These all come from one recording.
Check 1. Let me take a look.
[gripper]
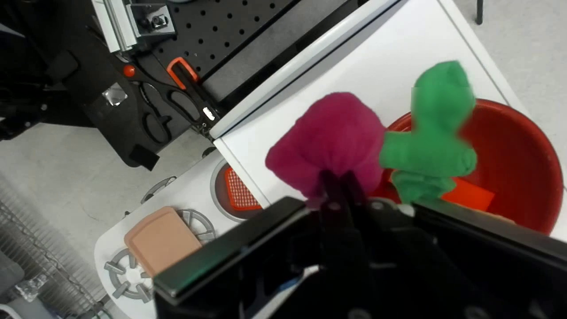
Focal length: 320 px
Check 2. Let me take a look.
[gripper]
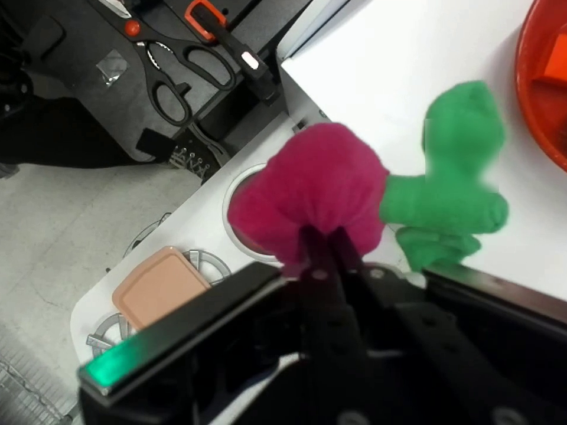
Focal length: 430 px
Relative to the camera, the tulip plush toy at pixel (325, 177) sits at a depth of 162 millimetres.
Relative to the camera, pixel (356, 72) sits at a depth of 324 millimetres.
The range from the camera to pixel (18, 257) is 1226 millimetres.
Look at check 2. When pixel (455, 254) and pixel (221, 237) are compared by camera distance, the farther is pixel (221, 237).
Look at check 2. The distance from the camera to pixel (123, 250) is 1207 millimetres.
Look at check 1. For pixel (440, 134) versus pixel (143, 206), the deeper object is pixel (143, 206).
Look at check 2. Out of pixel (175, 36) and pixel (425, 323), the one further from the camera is pixel (175, 36).
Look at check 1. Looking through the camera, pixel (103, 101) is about 470 millimetres away.
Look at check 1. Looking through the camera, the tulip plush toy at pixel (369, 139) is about 161 millimetres away.
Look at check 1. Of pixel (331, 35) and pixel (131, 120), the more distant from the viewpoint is pixel (131, 120).
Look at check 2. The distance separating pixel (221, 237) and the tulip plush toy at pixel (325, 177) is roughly 571 millimetres.
